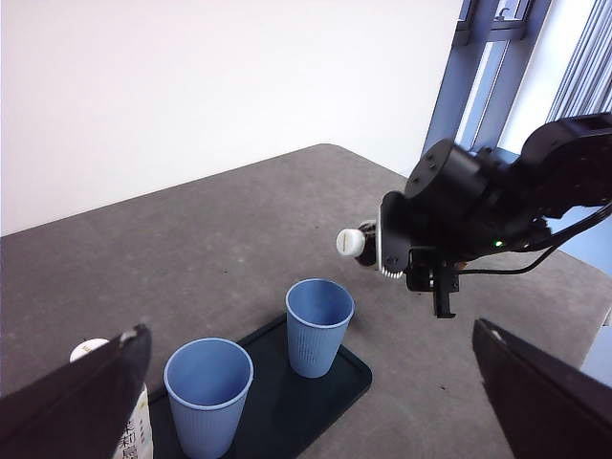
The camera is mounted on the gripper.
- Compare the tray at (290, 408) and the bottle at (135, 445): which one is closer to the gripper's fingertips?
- the bottle
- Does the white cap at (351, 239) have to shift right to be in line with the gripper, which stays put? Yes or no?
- no
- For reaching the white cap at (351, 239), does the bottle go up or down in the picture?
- up
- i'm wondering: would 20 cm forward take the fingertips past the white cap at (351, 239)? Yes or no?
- no
